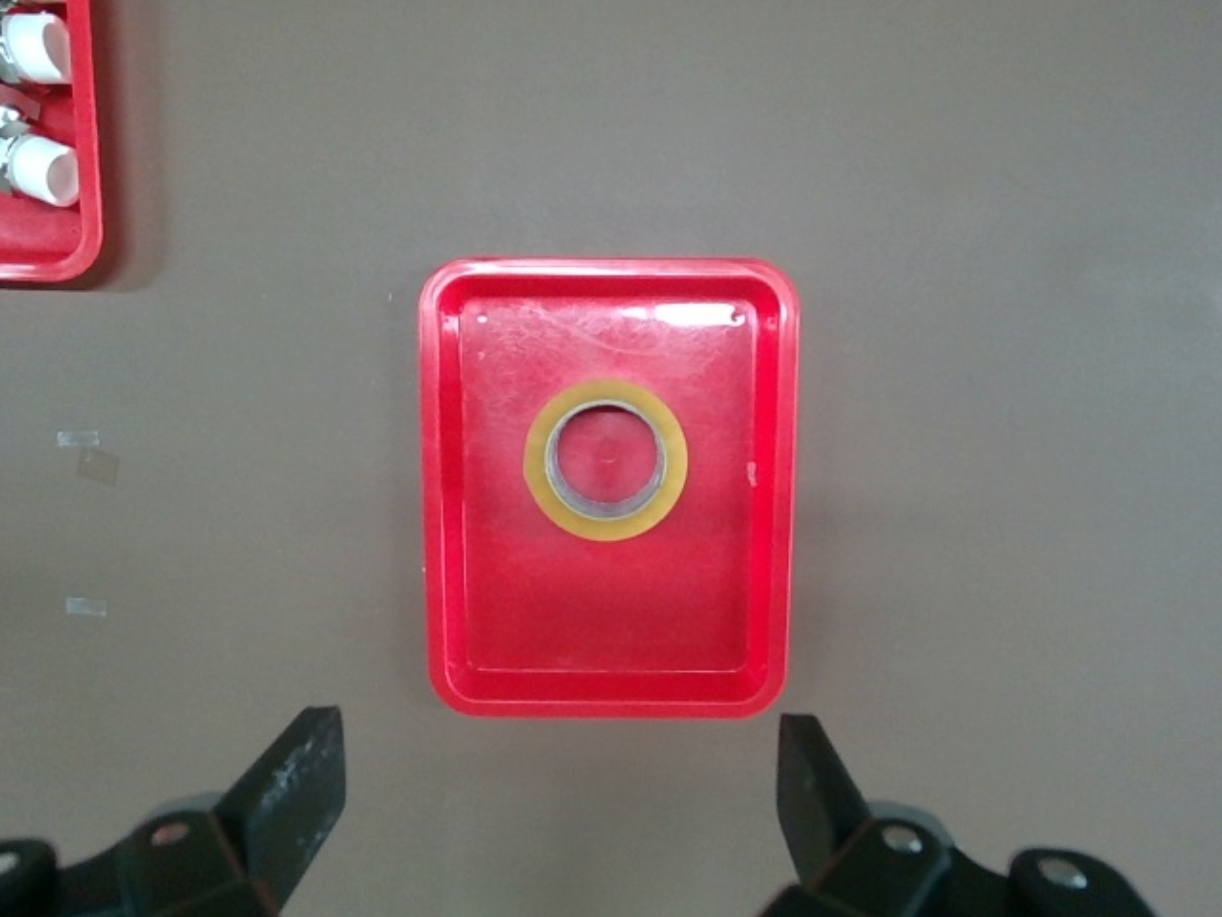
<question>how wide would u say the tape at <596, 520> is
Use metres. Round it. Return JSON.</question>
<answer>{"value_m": 0.11}</answer>
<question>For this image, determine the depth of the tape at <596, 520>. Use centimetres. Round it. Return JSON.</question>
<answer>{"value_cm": 51}</answer>
